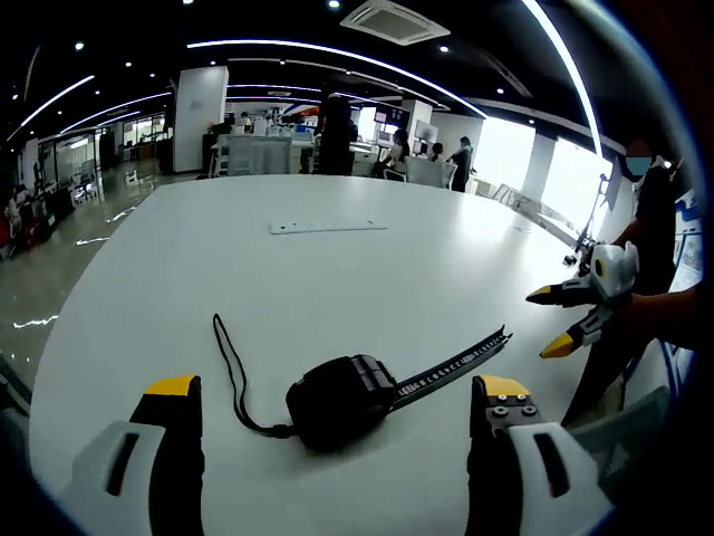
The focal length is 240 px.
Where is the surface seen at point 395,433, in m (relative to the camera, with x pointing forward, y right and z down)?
(0.184, 0.046, 0.156)

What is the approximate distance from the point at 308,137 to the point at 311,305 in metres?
4.187

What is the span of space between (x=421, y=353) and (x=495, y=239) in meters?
0.684

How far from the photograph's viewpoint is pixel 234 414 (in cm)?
17.3

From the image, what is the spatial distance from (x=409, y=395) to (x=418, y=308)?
159mm

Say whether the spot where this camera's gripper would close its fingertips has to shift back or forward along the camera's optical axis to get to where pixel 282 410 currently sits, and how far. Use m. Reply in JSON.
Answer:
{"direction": "forward", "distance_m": 0.075}

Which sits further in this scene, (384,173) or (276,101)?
(276,101)

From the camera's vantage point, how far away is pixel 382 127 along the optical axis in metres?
3.206

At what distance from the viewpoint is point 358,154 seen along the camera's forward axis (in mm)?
3044

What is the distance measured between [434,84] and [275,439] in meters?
5.959

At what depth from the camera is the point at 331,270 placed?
1.306 ft

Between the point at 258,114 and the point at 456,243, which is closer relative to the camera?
the point at 456,243

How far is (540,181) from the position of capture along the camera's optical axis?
3.531 meters

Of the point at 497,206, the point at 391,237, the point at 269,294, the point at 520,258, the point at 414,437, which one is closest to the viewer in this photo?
the point at 414,437

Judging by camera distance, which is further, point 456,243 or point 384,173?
point 384,173

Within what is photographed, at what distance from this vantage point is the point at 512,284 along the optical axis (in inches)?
18.60

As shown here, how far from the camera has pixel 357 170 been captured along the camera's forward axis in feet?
10.197

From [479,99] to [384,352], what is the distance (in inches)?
248.13

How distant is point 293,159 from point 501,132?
5.102 metres

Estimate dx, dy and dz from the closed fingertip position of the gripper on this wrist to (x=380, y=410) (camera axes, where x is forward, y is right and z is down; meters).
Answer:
(0.046, 0.023, 0.051)

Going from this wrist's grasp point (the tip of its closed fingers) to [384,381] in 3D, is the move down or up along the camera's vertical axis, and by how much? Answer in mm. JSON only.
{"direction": "down", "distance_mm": 21}

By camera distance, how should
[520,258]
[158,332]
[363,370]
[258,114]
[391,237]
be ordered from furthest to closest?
1. [258,114]
2. [520,258]
3. [391,237]
4. [158,332]
5. [363,370]

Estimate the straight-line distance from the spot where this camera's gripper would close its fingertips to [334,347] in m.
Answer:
0.154

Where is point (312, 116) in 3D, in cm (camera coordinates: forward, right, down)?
(501.2, -86.9, -391.2)

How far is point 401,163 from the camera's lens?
9.290 feet

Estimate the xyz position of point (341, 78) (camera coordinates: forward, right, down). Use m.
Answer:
(4.767, -0.141, -5.154)

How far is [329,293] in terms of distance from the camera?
1.145 ft
